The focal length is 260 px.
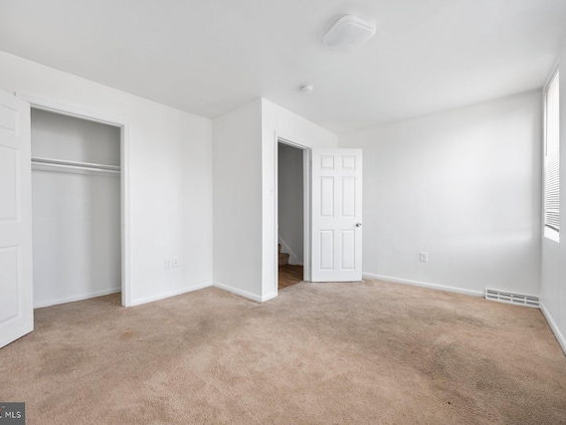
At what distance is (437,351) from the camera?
200cm

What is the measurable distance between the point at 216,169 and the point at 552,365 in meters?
3.65

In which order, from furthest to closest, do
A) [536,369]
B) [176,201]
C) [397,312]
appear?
[176,201], [397,312], [536,369]

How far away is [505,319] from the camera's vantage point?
2.59 metres

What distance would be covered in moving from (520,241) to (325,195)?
2322mm

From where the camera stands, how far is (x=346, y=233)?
397cm

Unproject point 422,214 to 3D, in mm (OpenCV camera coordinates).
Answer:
(1950, 28, 3735)

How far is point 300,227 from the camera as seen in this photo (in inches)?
207

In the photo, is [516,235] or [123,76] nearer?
[123,76]

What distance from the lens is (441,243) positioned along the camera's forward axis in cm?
358

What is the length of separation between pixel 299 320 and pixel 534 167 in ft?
10.1

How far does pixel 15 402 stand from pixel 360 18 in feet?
10.3

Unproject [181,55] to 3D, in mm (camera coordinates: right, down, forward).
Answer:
(-860, -1328, 2175)

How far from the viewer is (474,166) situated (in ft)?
11.0

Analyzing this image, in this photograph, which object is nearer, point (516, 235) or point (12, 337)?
point (12, 337)

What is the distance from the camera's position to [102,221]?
3.23m

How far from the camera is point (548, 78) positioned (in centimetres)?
267

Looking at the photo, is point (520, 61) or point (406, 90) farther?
point (406, 90)

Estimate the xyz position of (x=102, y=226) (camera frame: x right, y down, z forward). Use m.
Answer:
(-2.29, 0.18, 3.23)

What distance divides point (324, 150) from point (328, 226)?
1.14 meters

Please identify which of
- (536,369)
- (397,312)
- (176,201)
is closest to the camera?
(536,369)

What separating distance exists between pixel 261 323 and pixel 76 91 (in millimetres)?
2871

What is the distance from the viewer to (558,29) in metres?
1.95
